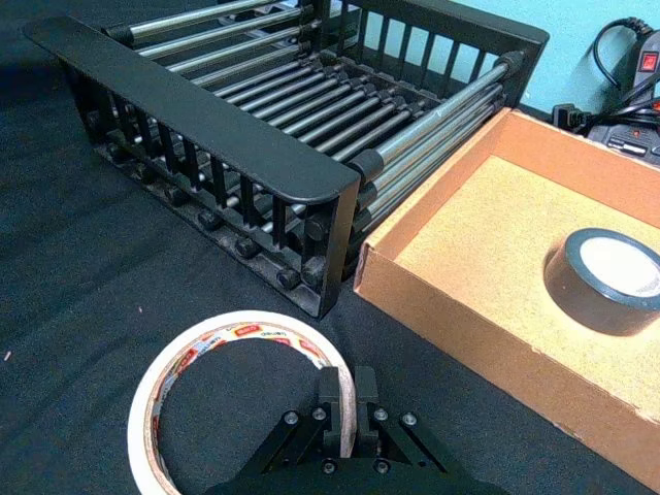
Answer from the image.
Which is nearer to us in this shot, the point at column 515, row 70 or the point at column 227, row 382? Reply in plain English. That would be the point at column 227, row 382.
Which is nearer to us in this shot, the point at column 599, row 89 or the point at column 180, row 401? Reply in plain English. That would be the point at column 180, row 401.
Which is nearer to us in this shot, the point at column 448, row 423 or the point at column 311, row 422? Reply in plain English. That would be the point at column 311, row 422.
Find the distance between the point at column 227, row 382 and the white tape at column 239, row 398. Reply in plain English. About 1.0 centimeters apart.
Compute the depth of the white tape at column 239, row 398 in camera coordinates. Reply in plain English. The camera is 17.8 centimeters from the white tape at column 239, row 398.
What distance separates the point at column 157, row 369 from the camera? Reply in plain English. Its depth is about 17.2 centimeters.
